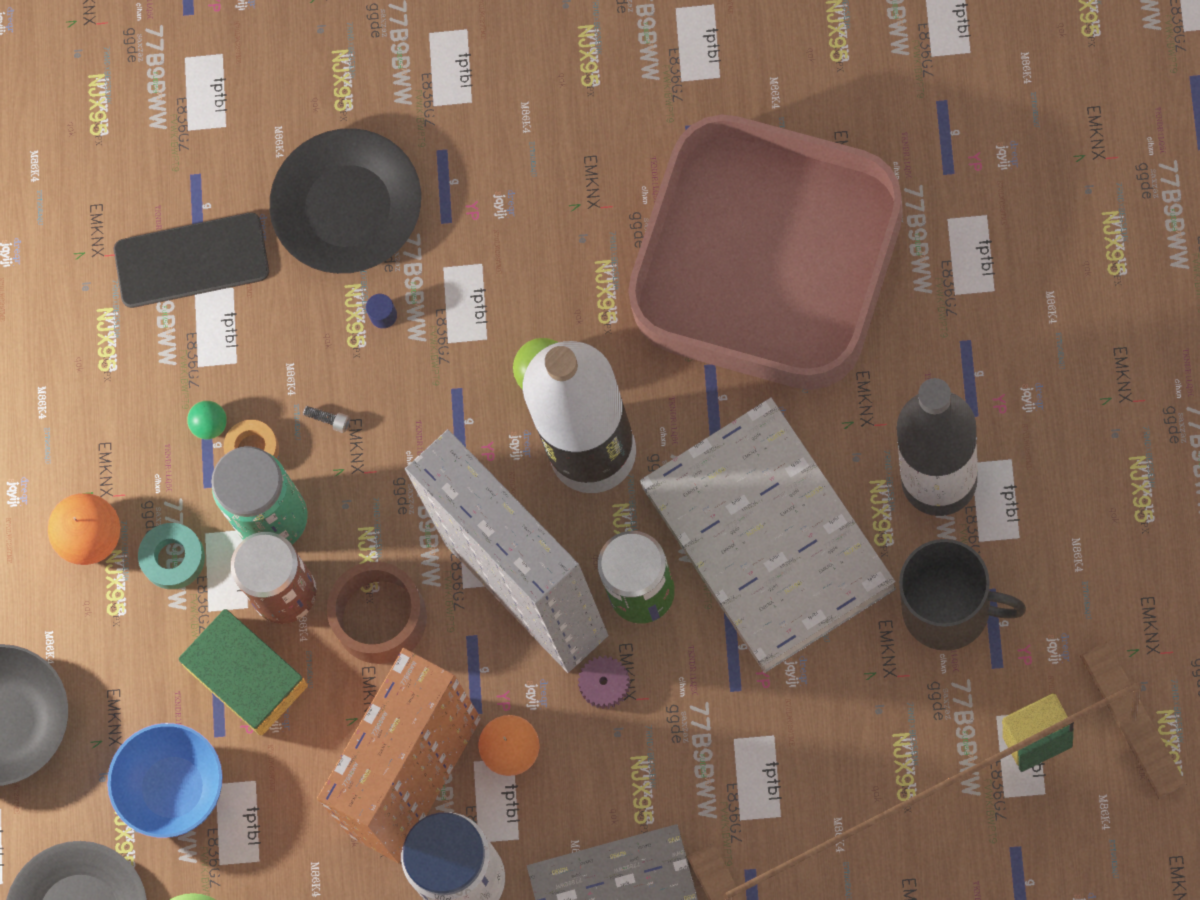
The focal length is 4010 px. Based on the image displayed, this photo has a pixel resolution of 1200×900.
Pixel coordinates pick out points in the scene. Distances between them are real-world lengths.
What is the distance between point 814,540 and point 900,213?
13.85 inches

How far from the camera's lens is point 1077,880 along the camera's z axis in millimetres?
3881

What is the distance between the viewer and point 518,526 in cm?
372.5

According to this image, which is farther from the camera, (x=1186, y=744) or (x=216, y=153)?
(x=216, y=153)

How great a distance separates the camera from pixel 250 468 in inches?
154.32

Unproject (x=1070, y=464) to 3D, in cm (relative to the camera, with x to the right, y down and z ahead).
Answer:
(46.9, 1.4, 399.4)

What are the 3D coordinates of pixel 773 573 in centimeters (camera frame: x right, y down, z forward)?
(17.1, 12.2, 396.0)

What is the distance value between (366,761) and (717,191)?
732 mm

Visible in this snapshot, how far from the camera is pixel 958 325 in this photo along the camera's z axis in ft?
13.268

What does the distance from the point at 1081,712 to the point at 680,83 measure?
822 mm

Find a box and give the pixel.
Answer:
(400, 754)

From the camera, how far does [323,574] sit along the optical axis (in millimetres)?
4037

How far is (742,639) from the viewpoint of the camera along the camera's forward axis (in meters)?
3.974

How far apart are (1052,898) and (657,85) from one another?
933 mm

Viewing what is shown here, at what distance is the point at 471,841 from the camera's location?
379.5 cm

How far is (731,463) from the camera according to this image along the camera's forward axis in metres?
3.995

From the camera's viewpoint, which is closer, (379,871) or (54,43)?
(379,871)
